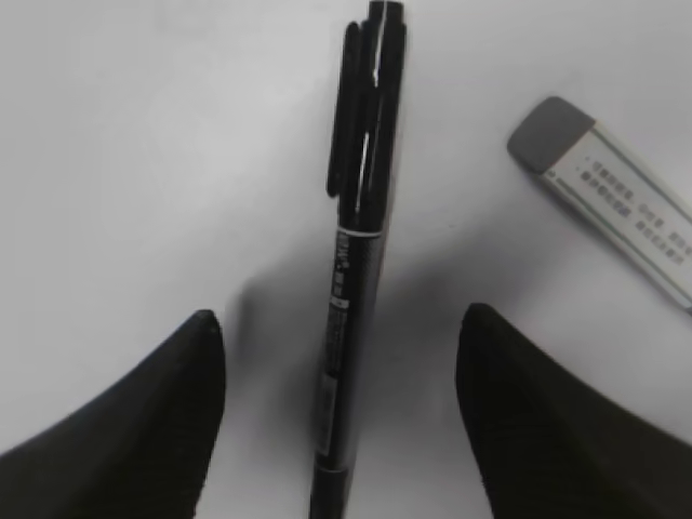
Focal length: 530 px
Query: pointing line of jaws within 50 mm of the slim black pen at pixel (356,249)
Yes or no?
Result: yes
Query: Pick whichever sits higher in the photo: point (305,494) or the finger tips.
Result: the finger tips
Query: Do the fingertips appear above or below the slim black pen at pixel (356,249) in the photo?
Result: below
